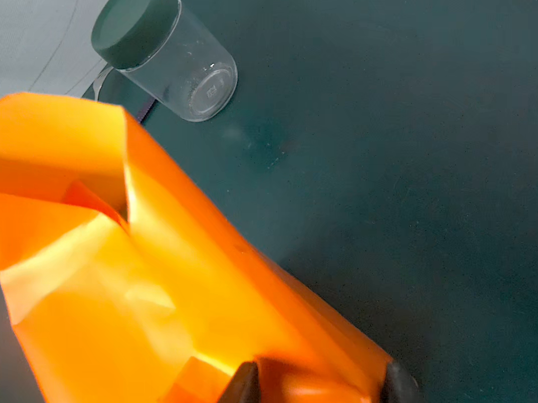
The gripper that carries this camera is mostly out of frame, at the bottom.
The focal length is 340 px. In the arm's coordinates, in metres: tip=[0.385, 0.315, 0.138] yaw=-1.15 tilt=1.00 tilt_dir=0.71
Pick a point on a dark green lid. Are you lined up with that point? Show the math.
Dark green lid: pixel (135, 22)
Spot straight below the gripper: (311, 385)
Offset right in the picture ≈ -0.165 m
Offset up in the picture ≈ 0.245 m
Picture right, in the arm's axes = (cos(yaw), sin(yaw)) = (cos(-1.15), sin(-1.15)) = (0.408, -0.913)
Picture up, in the arm's axes = (-sin(yaw), cos(yaw)) = (0.913, 0.408)
Move = offset right * picture right + offset up * picture up = -0.165 * (0.408, -0.913) + 0.245 * (0.913, 0.408) = (0.156, 0.251) m
New position = tip + move = (0.385, 0.315) + (0.156, 0.251) = (0.541, 0.566) m
Length of the move = sqrt(0.156^2 + 0.251^2) = 0.296 m
Lined up (within 0.02 m)? 0.296 >= 0.02, so no
